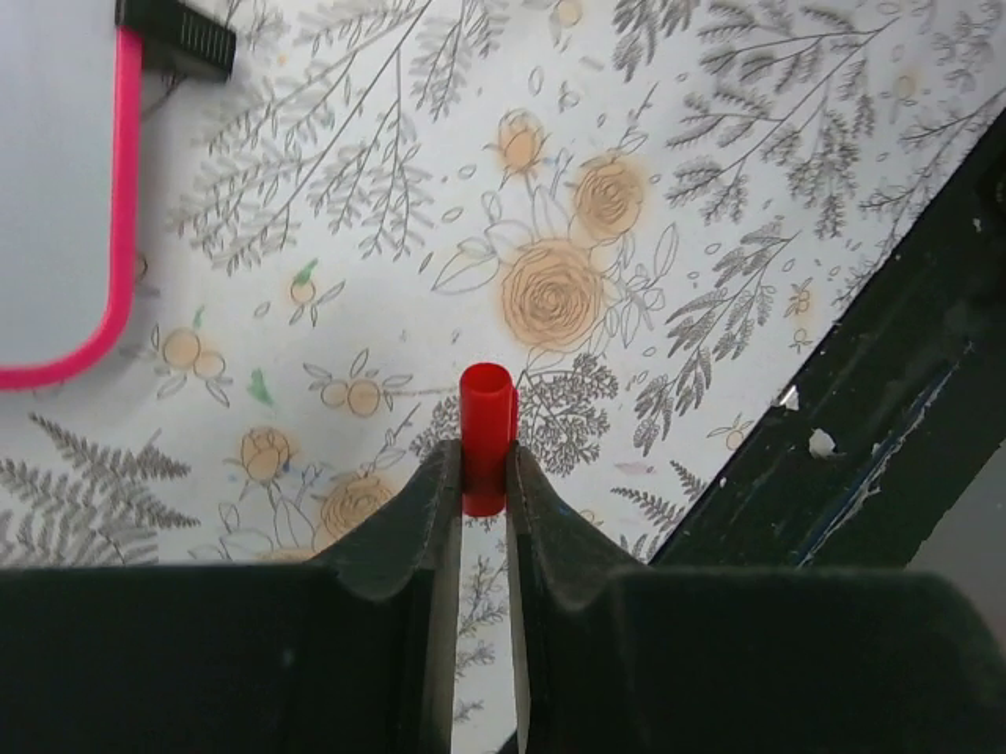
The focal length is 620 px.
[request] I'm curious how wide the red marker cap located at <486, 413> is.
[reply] 12 millimetres.
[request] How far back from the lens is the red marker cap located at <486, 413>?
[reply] 129 millimetres.
